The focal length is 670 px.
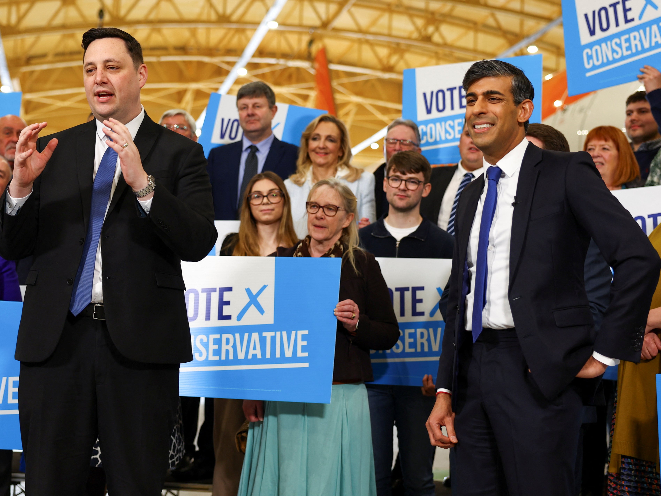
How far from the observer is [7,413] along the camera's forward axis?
252 cm

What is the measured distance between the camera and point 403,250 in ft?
11.0

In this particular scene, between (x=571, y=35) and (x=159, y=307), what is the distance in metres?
2.99

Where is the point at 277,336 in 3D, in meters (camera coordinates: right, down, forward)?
(-0.20, 0.34, 2.55)

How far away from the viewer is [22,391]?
5.66ft

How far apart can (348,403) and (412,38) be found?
12.4 metres

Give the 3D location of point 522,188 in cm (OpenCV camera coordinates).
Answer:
(54, -17, 188)

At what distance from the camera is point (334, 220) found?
294 centimetres

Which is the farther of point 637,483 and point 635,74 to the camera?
point 635,74

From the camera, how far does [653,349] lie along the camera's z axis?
7.47 ft

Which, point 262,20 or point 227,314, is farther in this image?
point 262,20

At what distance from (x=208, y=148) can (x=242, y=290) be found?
2503 millimetres

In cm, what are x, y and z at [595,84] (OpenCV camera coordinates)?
(142, -88, 362)

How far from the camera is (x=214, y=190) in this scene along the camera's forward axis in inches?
163

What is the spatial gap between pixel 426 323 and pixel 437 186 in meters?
1.34

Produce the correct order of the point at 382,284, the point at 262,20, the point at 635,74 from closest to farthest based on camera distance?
1. the point at 382,284
2. the point at 635,74
3. the point at 262,20

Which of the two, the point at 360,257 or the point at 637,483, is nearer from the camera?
the point at 637,483

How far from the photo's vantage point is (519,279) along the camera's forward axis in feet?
5.92

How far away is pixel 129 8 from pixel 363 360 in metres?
11.7

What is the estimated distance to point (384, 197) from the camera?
417cm

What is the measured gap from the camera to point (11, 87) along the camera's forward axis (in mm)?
13828

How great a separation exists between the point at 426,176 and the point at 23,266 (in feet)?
6.88

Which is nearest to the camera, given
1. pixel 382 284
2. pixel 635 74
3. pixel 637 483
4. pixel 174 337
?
pixel 174 337
